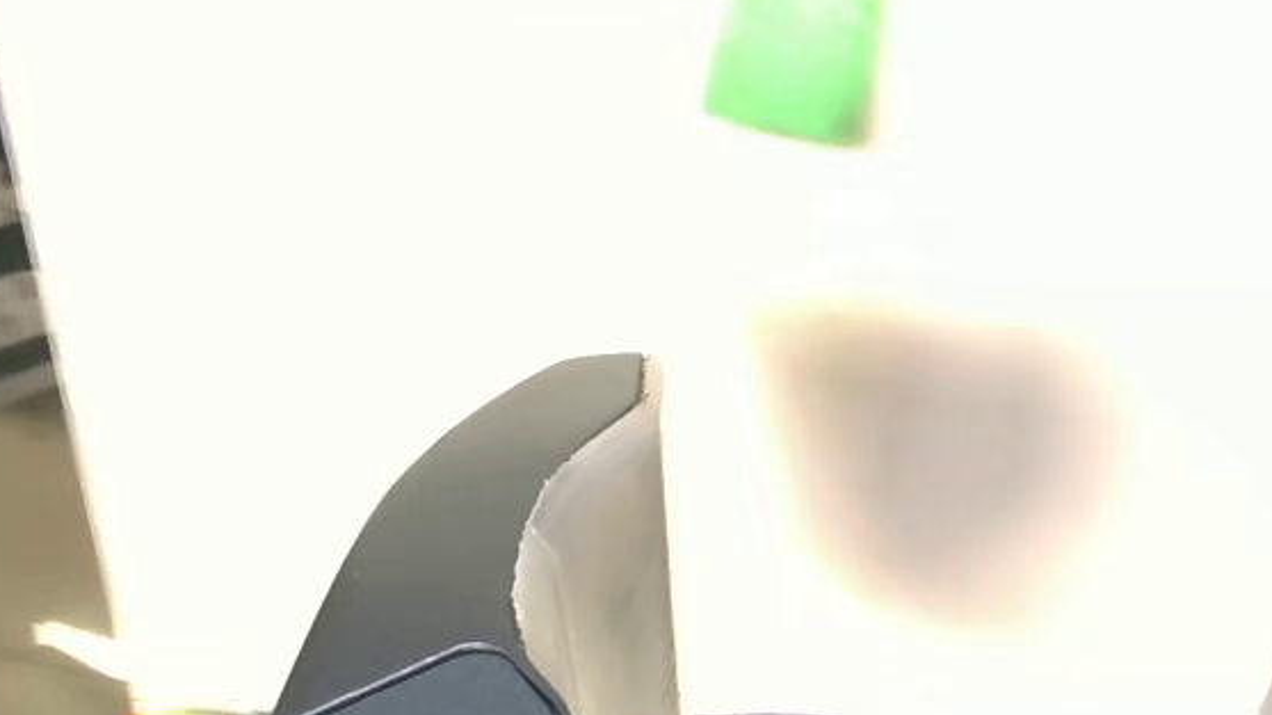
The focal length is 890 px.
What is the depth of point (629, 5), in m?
0.254
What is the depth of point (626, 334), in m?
0.292
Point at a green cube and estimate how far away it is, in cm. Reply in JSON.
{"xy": [793, 62], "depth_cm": 24.8}
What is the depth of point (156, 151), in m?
0.309
